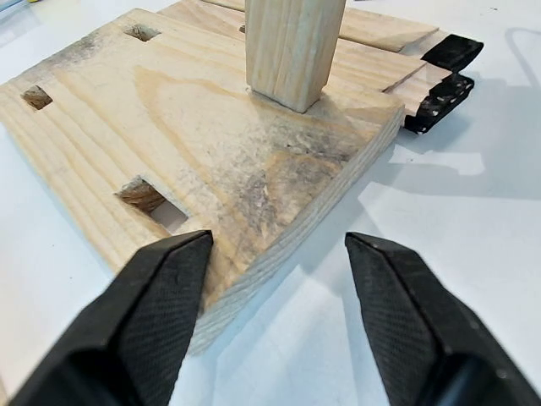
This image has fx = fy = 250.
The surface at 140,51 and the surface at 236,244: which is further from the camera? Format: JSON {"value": "surface at 140,51"}
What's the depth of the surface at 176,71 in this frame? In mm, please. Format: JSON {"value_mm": 156}
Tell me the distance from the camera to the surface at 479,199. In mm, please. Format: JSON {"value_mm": 128}
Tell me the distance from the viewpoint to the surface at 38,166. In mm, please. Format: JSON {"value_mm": 133}
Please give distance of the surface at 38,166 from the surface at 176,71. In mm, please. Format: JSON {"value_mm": 92}
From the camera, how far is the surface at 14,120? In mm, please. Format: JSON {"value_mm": 156}
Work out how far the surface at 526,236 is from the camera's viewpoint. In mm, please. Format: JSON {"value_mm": 116}
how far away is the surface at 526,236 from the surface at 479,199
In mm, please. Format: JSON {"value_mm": 25}
